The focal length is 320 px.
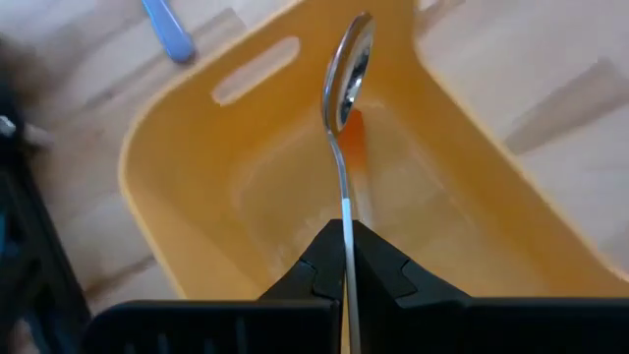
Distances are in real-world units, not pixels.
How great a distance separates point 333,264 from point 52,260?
20.1cm

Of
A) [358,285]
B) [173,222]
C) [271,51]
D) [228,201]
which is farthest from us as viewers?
[271,51]

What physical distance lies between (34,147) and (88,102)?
0.045 metres

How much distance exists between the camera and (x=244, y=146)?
0.192 meters

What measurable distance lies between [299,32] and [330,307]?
0.142 metres

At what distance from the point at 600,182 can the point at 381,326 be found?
0.194 meters

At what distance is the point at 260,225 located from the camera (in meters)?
0.188

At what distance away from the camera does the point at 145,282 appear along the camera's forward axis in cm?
18.9

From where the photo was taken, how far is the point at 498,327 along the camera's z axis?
0.116 feet

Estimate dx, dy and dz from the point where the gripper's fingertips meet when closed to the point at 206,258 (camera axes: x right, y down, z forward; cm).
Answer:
(-6.0, 1.7, 3.5)

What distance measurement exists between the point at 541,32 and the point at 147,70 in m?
0.261

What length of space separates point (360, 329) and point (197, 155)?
0.398 ft

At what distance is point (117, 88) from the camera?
214 millimetres

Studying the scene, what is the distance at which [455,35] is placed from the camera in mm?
206

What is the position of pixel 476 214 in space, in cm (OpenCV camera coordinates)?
(9.0, 2.0, 18.0)

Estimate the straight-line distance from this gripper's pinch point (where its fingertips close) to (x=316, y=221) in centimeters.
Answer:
7.9

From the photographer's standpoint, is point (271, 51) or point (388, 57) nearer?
point (388, 57)

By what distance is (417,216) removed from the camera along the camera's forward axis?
18.5 centimetres

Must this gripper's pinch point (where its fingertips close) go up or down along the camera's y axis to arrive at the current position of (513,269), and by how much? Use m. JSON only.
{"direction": "down", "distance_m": 0.031}

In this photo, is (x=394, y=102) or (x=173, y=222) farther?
(x=394, y=102)

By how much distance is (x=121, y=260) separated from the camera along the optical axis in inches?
7.58

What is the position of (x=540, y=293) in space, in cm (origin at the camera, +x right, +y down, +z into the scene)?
(12.0, 6.1, 16.8)

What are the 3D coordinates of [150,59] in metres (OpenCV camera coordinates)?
(-0.114, -0.082, 0.217)

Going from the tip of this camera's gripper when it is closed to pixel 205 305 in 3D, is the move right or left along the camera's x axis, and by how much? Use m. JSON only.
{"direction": "left", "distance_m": 0.022}

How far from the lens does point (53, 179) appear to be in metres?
0.205

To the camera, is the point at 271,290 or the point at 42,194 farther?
the point at 42,194

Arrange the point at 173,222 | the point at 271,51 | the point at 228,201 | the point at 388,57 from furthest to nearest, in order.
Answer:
the point at 271,51 > the point at 228,201 > the point at 388,57 > the point at 173,222
